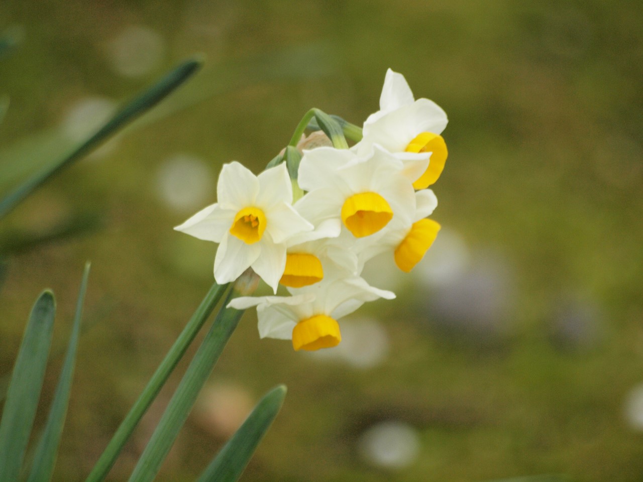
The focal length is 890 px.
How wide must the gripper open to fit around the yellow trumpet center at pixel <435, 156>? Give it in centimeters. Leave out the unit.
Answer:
1.2
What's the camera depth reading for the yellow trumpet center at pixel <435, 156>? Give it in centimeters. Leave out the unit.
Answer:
19.6
